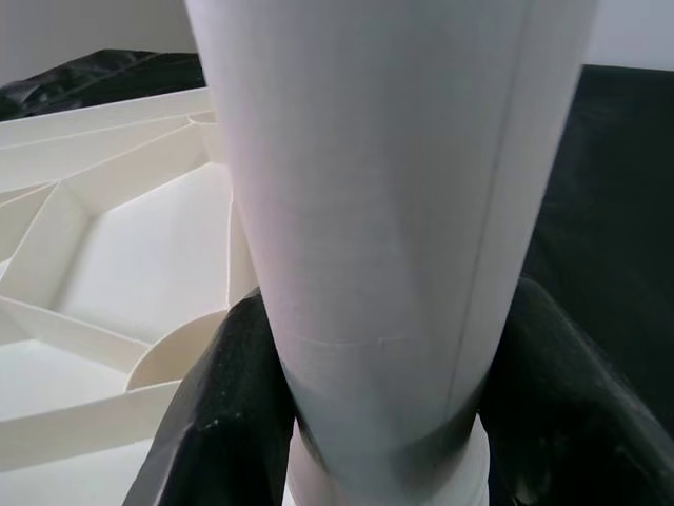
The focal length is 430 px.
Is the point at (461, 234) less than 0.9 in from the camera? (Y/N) N.
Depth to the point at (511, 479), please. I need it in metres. 0.063 m.
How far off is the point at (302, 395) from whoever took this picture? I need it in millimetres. 64 mm.
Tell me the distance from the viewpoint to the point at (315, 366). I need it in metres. 0.058 m.
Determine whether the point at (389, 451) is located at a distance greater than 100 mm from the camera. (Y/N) N.
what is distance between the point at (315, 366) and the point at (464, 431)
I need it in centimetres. 3.0 cm.
